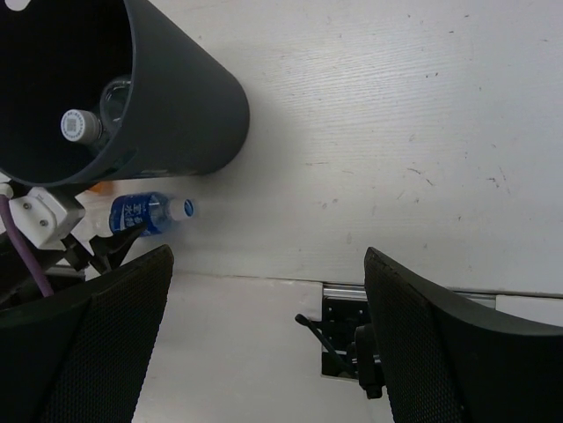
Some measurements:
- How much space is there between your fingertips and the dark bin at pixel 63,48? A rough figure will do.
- about 343 mm
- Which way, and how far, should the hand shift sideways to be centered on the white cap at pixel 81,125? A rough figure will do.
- left by 180 mm
